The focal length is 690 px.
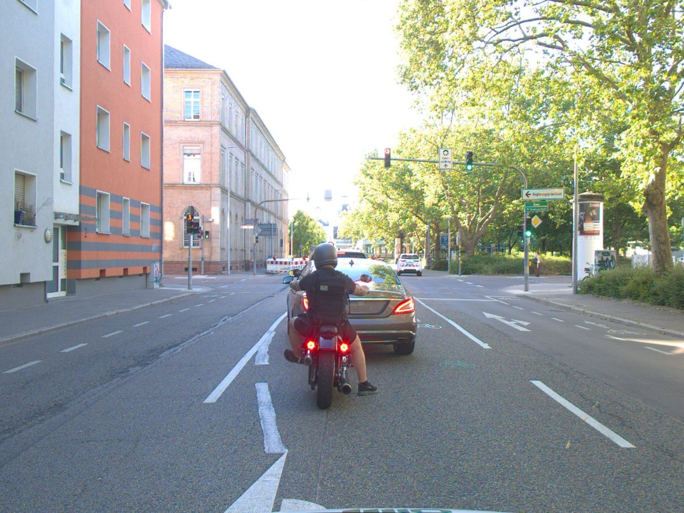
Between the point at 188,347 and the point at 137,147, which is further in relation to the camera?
the point at 137,147

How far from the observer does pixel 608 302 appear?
21447mm

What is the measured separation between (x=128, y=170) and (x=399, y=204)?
4665 centimetres

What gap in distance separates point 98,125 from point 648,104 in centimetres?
1796

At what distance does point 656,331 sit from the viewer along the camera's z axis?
14.9 metres

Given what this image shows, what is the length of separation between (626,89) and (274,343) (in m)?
10.7

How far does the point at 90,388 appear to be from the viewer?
27.2ft

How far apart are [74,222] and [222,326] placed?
884 cm

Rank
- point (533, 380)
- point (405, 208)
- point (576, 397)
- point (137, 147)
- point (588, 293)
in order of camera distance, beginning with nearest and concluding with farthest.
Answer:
1. point (576, 397)
2. point (533, 380)
3. point (588, 293)
4. point (137, 147)
5. point (405, 208)

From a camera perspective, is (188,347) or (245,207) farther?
(245,207)

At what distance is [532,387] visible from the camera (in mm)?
8082

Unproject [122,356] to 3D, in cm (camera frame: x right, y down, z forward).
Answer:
(-341, 148, 1083)

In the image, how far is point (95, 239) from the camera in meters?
23.3

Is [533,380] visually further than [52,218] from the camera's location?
No

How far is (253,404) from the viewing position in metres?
7.18

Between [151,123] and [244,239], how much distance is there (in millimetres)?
30663

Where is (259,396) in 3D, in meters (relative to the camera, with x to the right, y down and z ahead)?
(-0.88, 1.43, 7.46)

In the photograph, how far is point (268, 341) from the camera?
1215cm

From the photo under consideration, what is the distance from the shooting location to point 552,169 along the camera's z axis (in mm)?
49936

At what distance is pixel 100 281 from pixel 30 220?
6051mm

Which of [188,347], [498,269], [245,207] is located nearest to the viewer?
[188,347]

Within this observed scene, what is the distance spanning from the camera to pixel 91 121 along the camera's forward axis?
900 inches

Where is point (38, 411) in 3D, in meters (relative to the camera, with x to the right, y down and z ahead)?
(-3.08, 1.50, 7.11)
